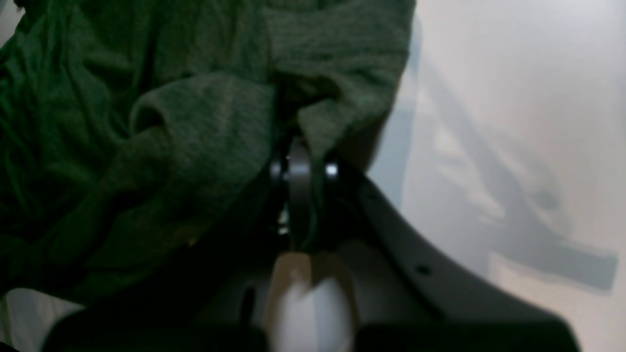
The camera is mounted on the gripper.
Q1. Which of the surface at [378, 108] and the surface at [73, 17] is at the front, depth-wise?
A1. surface at [378, 108]

Q2. dist the surface at [547, 301] to the surface at [497, 228] in centimeters? Just the number.
A2. 2.8

Q3. I'd like the distance from the camera to the surface at [385, 128]. Give it in centimeters. Just the number.
A3. 10.7

Q4. How far off is the surface at [73, 17] from the surface at [385, 128] in centimeters? Just the number.
A4. 22.8

Q5. How far does the surface at [547, 301] lie from the point of view of this shot in centimeters? Just the number.
A5. 9.0

